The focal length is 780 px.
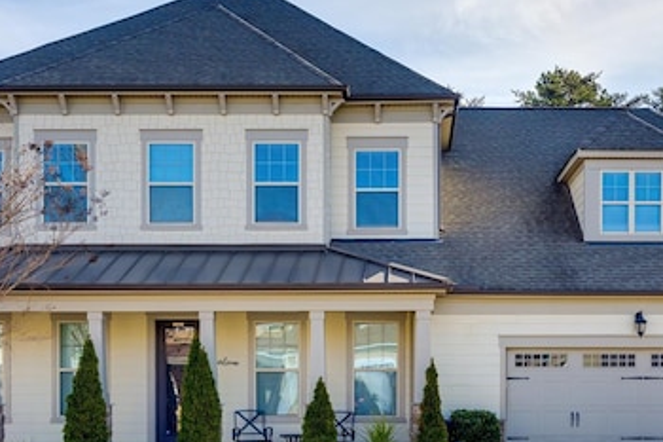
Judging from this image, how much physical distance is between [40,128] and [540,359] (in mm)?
9635

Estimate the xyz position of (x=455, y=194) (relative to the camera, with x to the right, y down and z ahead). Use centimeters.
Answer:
(247, -53, 1543)

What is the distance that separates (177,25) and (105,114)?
242 centimetres

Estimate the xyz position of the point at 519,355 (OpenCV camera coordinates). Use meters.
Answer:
(3.28, 2.34, 13.48)

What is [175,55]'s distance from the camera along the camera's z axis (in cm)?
1424

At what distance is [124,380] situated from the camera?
13700 mm

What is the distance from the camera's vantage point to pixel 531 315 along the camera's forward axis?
13361mm

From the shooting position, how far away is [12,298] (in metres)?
12.6

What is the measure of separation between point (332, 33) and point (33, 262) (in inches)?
296

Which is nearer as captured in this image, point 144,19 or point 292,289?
point 292,289

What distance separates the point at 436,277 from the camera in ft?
41.1

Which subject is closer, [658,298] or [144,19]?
[658,298]

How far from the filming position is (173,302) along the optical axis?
41.0 ft

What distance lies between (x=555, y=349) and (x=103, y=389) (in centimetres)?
759

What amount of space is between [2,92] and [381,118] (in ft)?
21.7

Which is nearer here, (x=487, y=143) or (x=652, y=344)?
(x=652, y=344)

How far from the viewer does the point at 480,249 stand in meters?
14.1

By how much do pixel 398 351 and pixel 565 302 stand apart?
3.00m

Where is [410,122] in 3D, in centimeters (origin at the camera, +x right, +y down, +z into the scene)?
(145, -181, 1429)

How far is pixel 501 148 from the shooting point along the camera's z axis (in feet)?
54.6

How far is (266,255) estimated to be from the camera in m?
13.5
